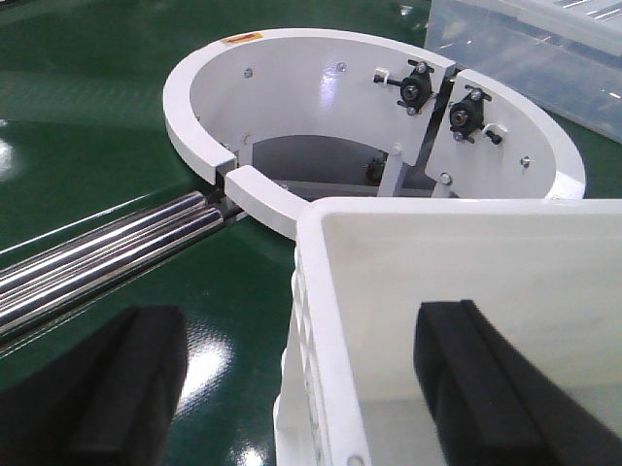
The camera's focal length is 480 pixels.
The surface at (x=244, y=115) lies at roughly 99.2 cm from the camera.
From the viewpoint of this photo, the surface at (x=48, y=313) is 47.8 cm away.
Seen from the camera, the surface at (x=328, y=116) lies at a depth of 106.1 cm.
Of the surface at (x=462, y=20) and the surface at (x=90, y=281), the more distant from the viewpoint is the surface at (x=462, y=20).
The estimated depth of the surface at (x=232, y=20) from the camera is 109.6 cm.
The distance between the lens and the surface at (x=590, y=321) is 37.9 cm.
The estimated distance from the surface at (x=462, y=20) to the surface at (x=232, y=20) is 49.7 cm.
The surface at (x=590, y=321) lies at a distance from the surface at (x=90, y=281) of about 46.5 cm.
